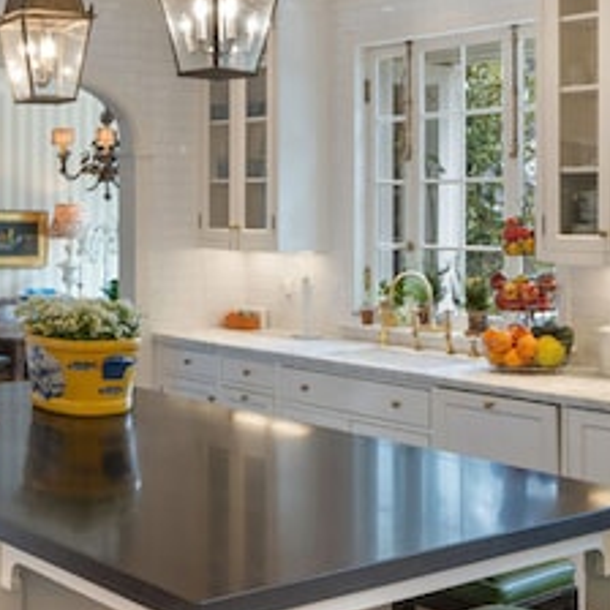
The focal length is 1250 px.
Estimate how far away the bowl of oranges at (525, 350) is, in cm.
502.3
